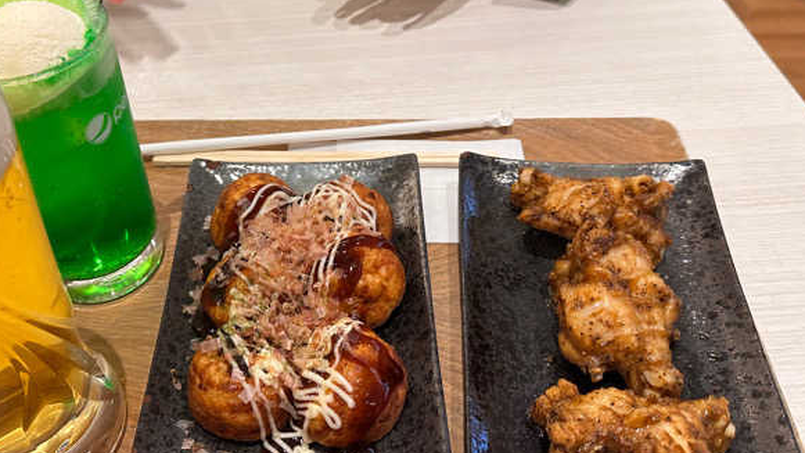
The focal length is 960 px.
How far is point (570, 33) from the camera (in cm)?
62.7
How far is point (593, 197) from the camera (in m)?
0.485
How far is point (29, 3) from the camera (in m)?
0.410
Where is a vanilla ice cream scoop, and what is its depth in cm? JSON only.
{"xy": [29, 36], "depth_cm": 40.0}
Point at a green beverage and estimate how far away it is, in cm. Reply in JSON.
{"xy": [69, 128], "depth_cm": 42.0}
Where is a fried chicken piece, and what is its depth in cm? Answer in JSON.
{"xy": [633, 443], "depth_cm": 38.9}
